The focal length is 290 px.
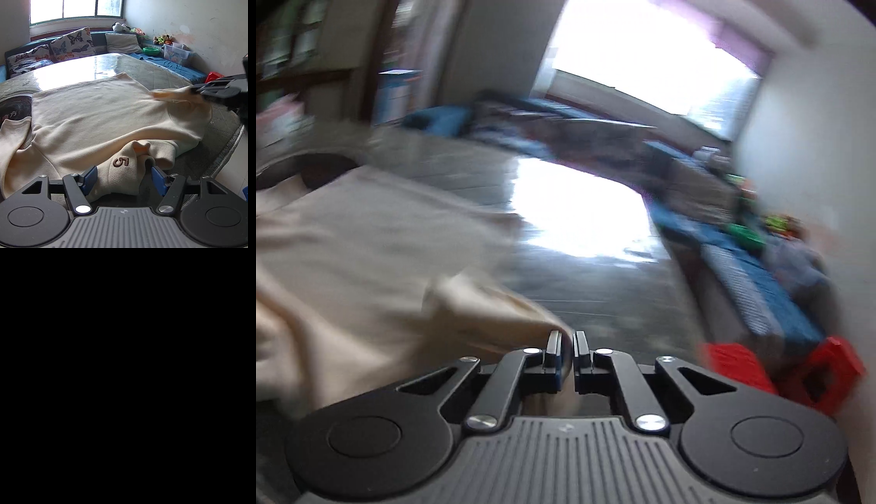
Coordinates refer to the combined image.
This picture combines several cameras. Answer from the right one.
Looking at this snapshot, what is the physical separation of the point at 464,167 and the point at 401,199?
0.169 meters

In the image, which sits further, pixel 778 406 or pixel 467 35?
pixel 467 35

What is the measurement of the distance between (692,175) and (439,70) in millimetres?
2038

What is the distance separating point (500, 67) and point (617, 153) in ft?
3.457

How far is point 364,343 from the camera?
0.503 feet

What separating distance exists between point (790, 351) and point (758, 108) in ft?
7.841

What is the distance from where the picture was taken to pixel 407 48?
2442 mm

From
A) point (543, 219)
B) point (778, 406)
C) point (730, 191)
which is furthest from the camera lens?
point (730, 191)

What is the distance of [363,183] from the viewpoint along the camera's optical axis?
0.305 metres

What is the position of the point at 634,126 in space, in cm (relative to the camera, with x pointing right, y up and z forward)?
(45.8, 96.0, 172.9)

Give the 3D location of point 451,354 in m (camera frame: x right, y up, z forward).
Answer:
(-0.068, -0.051, 0.158)

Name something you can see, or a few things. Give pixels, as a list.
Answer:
- red stool (830,368)

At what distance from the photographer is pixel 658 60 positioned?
6.883 ft

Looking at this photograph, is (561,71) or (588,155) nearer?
(588,155)

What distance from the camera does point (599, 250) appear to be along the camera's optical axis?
360mm

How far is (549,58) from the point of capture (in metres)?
1.665

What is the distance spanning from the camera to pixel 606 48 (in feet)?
6.789

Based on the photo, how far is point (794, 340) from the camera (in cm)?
97.0
